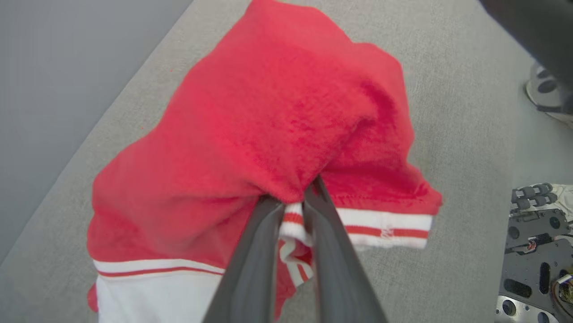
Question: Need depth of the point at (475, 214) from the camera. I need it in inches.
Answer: 9.5 in

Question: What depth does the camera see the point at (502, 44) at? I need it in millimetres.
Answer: 347 mm

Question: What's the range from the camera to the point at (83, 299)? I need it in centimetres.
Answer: 18.1 cm

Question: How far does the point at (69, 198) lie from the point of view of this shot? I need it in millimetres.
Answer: 219 mm

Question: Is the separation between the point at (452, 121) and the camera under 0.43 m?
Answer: yes

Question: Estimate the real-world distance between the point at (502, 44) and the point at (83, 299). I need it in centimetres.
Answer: 64.8 cm

